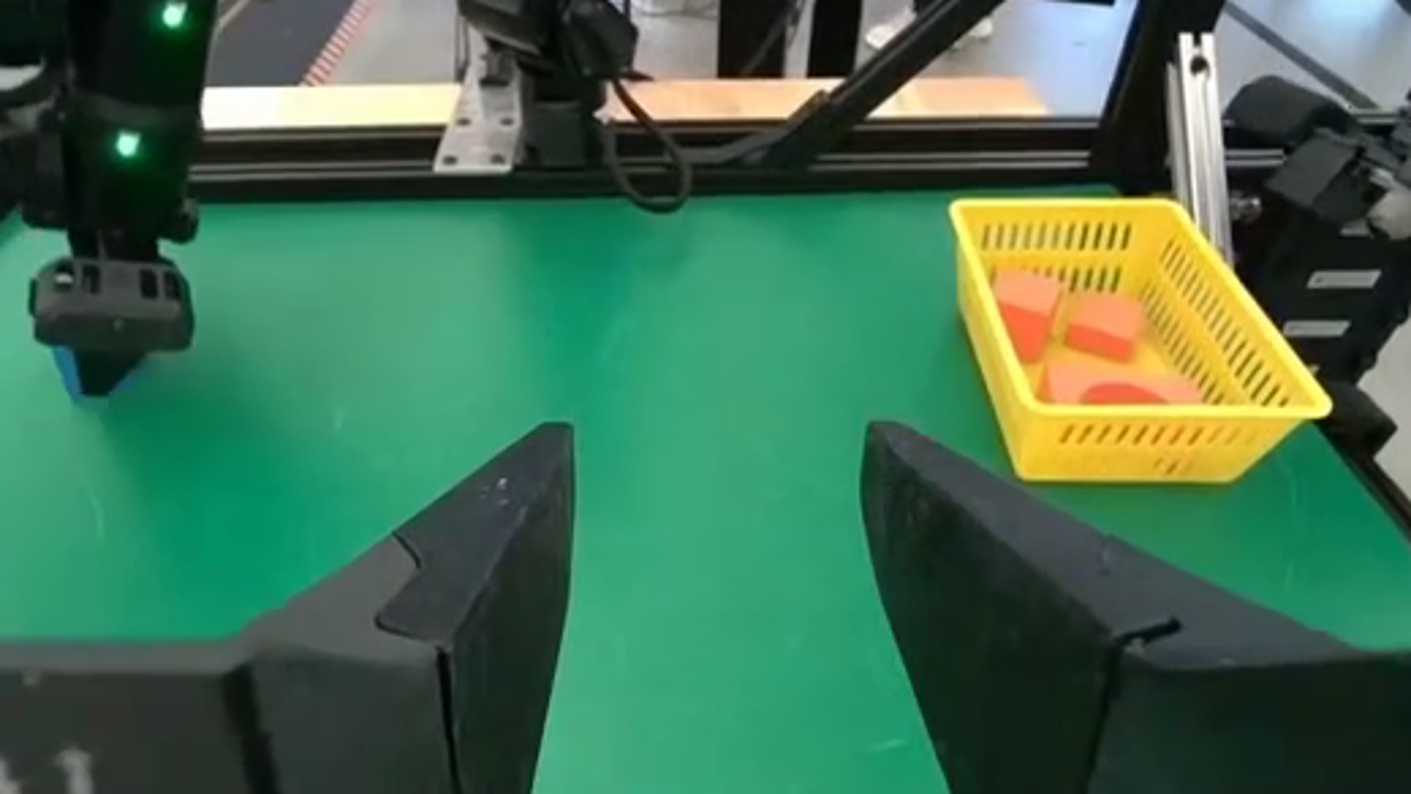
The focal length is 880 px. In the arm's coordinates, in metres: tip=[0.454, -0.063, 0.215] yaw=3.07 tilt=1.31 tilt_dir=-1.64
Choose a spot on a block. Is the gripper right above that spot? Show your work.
Block: at (1026, 292)
Going straight down, the gripper lands: below the picture
Error right in the picture: about 0.176 m
Error up in the picture: about 0.283 m
Picture right, in the arm's axes = (cos(yaw), sin(yaw)) = (cos(3.07), sin(3.07)) = (-0.997, 0.072)
Picture up, in the arm's axes = (-sin(yaw), cos(yaw)) = (-0.072, -0.997)
Move = error right * picture right + error up * picture up = 0.176 * (-0.997, 0.072) + 0.283 * (-0.072, -0.997) = (-0.196, -0.269) m
New position = tip + move = (0.454, -0.063) + (-0.196, -0.269) = (0.258, -0.332) m
Distance to move = sqrt((-0.196)^2 + (-0.269)^2) = 0.333 m
Lined up (within 0.02 m)? 0.333 >= 0.02, so no
